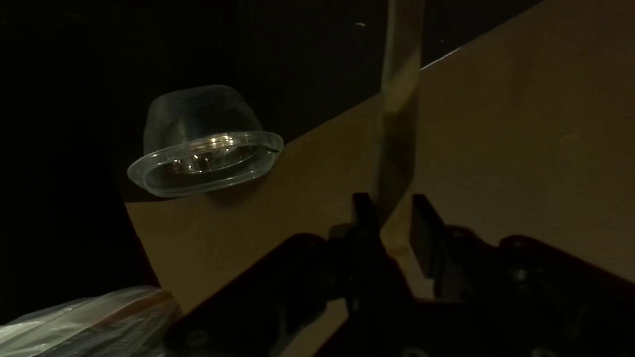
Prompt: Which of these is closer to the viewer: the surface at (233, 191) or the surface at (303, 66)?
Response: The surface at (303, 66).

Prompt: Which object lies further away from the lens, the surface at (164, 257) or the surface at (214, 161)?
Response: The surface at (164, 257).

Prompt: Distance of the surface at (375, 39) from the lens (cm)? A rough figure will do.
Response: Around 44cm.

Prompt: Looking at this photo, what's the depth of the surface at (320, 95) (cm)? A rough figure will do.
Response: Around 54cm.

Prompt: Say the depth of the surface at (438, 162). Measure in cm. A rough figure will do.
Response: Around 54cm.

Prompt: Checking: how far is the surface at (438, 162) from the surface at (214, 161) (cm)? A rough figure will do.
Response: Around 32cm.

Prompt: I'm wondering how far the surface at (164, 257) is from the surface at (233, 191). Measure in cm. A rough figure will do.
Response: Around 28cm.

